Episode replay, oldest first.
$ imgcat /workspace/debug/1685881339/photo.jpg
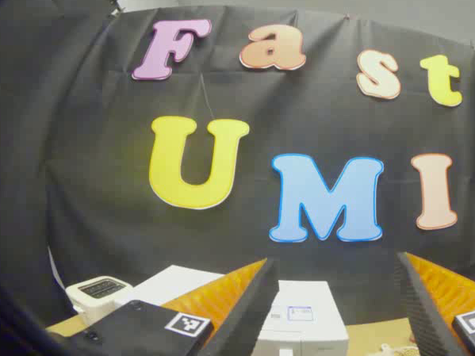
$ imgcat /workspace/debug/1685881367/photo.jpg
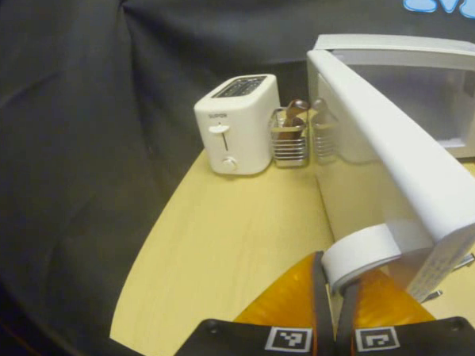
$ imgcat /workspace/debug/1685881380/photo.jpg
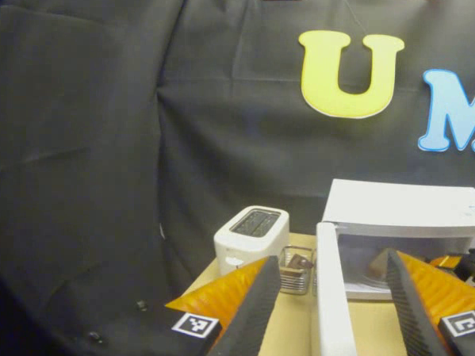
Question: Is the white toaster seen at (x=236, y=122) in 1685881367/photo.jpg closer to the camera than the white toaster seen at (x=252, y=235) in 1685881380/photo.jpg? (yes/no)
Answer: Yes.

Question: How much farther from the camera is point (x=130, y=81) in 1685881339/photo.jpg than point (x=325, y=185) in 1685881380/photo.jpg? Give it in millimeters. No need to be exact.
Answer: 126 mm.

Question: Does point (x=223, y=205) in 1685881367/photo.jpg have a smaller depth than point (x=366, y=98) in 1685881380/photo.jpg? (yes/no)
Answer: Yes.

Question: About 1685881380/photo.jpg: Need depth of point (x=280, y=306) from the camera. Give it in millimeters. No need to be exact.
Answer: Roughly 515 mm.

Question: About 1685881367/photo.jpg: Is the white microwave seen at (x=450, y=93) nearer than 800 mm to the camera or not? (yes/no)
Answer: Yes.

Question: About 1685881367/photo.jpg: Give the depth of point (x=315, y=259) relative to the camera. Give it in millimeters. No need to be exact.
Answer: Roughly 130 mm.

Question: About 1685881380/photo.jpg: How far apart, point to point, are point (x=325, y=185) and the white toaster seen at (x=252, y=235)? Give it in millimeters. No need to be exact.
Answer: Roughly 351 mm.

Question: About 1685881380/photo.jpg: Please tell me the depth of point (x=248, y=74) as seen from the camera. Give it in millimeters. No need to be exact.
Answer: Roughly 765 mm.

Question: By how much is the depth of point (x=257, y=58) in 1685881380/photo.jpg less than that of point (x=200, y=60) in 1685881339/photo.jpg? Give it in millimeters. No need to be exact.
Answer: 122 mm.

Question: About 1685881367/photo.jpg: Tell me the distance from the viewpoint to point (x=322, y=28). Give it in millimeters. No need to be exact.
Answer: Roughly 572 mm.

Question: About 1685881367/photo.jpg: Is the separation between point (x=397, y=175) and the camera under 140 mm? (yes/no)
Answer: Yes.

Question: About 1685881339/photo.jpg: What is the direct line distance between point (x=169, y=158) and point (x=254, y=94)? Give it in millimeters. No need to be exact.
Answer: Roughly 374 mm.

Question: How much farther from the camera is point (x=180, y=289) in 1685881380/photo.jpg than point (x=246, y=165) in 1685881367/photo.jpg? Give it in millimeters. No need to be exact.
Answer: 520 mm.

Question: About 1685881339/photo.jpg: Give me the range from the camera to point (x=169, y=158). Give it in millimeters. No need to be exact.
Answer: Roughly 822 mm.

